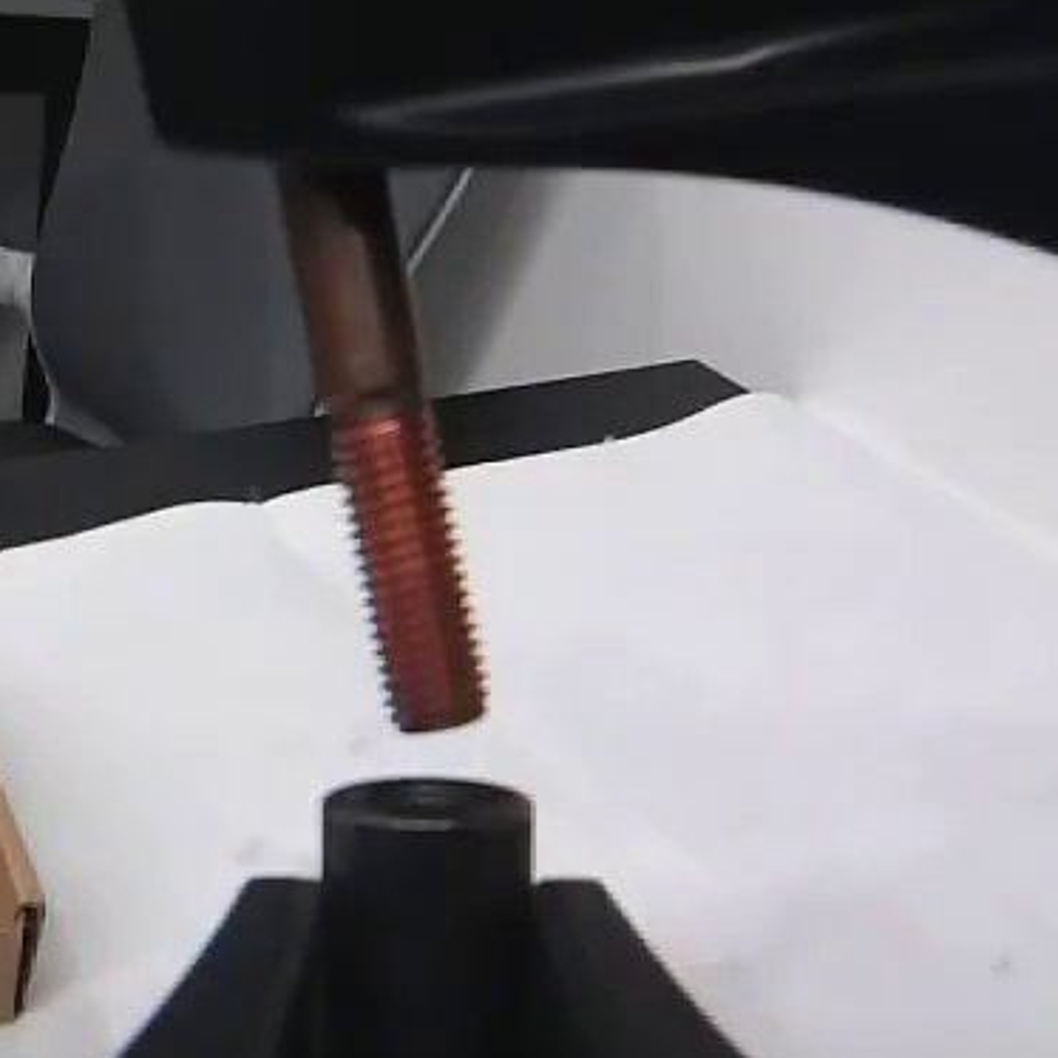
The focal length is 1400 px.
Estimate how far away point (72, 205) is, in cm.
115.8
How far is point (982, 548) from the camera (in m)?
0.733
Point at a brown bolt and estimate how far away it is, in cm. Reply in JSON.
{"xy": [338, 211], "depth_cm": 10.8}
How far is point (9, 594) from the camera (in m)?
0.526
